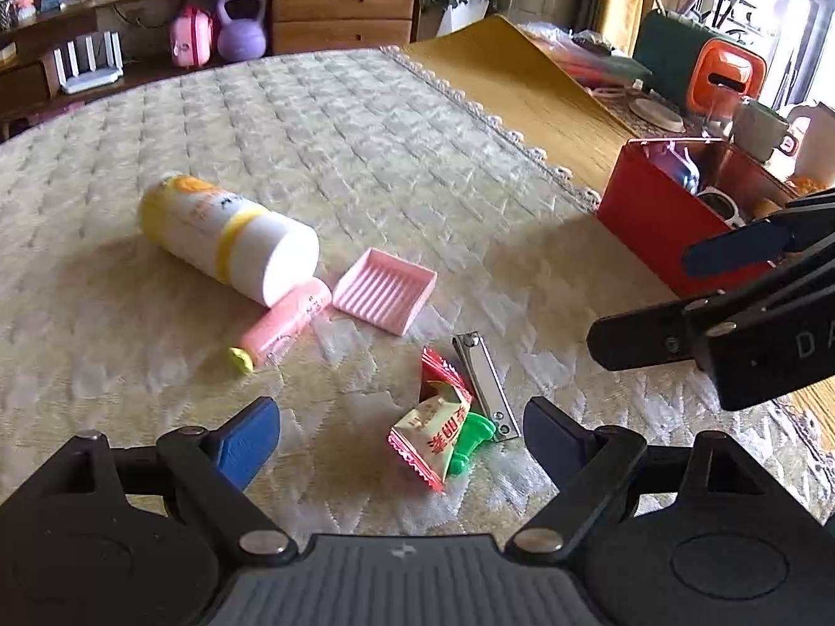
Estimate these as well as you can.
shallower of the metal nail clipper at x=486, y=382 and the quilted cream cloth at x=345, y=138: metal nail clipper
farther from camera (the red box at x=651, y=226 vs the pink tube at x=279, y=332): red box
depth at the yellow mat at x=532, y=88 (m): 0.526
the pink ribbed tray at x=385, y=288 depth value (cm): 24.8
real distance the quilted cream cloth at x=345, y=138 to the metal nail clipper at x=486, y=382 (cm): 25.2
